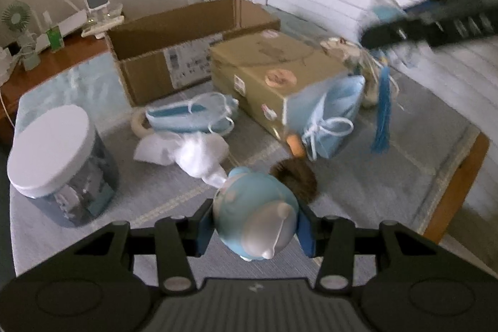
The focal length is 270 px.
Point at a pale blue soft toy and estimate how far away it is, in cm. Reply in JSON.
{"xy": [255, 211], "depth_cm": 11.8}
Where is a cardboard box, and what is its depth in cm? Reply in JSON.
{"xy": [160, 53], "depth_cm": 27.4}
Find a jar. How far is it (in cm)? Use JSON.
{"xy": [61, 166], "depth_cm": 16.2}
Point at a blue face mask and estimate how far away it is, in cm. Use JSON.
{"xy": [212, 112], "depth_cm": 24.7}
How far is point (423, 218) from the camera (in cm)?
20.1
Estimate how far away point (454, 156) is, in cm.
24.9
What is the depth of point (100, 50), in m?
0.558
